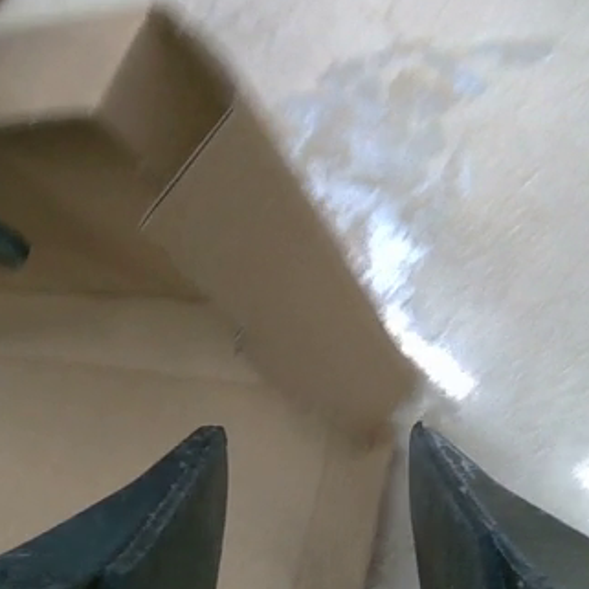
The camera is separated from the box at (219, 233) by 13.1 cm.
Compared with the fingertips, the box at (219, 233) sits off to the side by 1.7 cm left.
